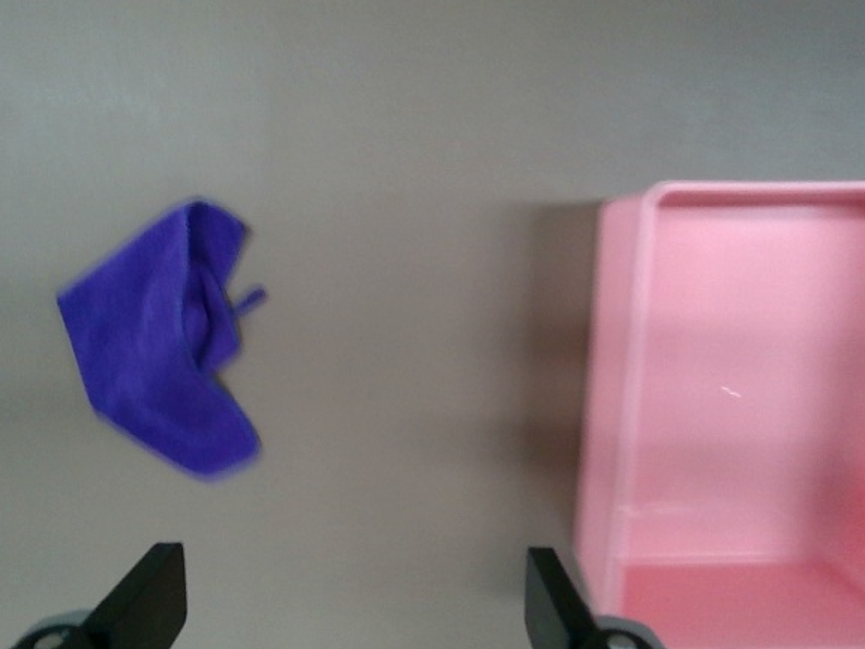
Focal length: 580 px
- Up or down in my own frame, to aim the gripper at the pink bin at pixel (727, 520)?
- down
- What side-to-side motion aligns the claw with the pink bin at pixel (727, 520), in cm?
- 29 centimetres right
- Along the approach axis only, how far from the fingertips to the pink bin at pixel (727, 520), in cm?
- ~30 centimetres
